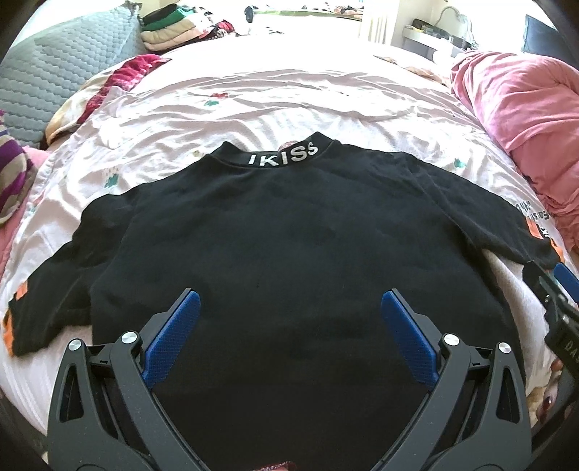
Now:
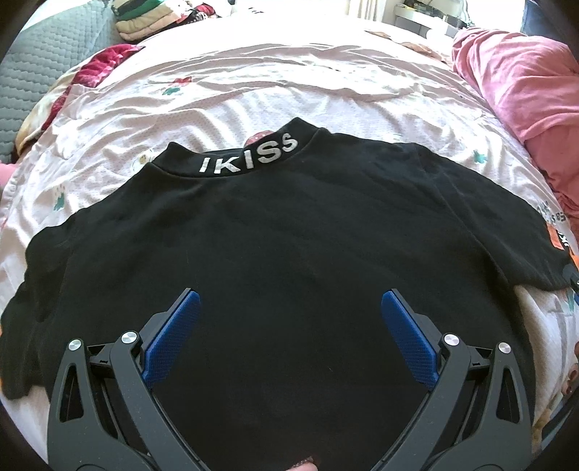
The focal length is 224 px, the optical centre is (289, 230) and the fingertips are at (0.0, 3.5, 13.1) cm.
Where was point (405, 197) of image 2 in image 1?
[393, 187]
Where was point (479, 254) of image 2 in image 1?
[453, 229]
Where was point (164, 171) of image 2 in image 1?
[221, 160]
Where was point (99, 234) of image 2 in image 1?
[164, 201]
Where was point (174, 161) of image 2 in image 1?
[229, 155]
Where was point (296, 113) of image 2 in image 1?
[316, 128]
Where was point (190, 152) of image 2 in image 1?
[240, 150]
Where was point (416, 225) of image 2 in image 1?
[401, 205]
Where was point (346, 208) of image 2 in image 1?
[352, 191]
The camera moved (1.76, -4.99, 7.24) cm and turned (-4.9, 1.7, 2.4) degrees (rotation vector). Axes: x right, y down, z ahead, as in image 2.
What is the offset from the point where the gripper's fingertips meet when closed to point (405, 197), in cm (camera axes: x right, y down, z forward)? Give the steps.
Same point in image 1: (393, 187)
Lens distortion: too large to triangulate
Depth by eye ≈ 17.0 cm
Right of the camera ≈ 9.8 cm
Down from the camera ≈ -2.9 cm
Offset = (right, down, depth) − fingertips = (9.8, -2.9, 17.0) − (0.0, 3.5, 13.1) = (9.8, -6.4, 3.9) cm
If I closed now, would that point be between the fingertips? no
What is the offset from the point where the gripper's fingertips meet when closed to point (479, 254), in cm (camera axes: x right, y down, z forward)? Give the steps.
Same point in image 1: (453, 229)
Lens distortion: too large to triangulate
Depth by eye ≈ 13.7 cm
Right of the camera ≈ 16.2 cm
Down from the camera ≈ 2.0 cm
Offset = (right, down, depth) − fingertips = (16.2, 2.0, 13.7) − (0.0, 3.5, 13.1) = (16.2, -1.5, 0.6) cm
If I closed now, would that point be between the fingertips? no
